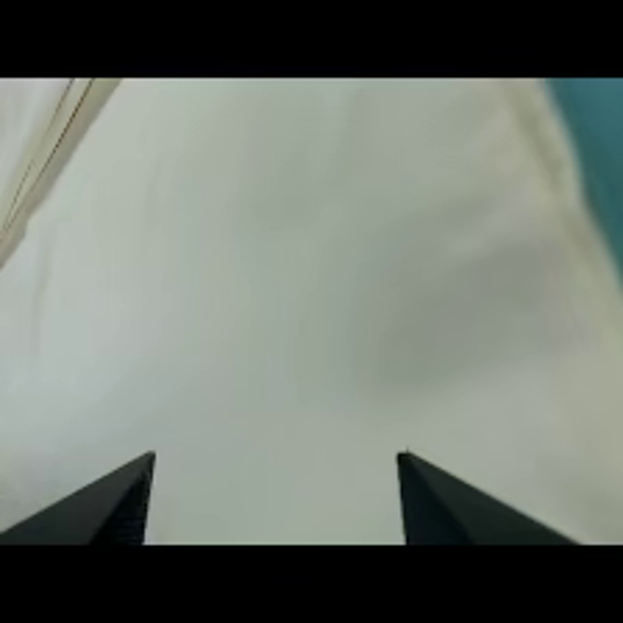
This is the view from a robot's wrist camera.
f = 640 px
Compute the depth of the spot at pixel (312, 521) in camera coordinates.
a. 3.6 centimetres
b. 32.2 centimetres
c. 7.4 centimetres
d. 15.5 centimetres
b
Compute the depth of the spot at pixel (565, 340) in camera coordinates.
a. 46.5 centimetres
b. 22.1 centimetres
b
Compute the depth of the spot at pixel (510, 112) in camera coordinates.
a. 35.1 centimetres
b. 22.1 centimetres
b
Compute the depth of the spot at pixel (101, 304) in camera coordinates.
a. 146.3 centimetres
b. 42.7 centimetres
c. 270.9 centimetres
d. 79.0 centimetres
b
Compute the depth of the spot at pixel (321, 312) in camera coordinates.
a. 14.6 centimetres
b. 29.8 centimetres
b
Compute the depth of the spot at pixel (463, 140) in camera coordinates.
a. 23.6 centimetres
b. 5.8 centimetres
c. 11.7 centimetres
a
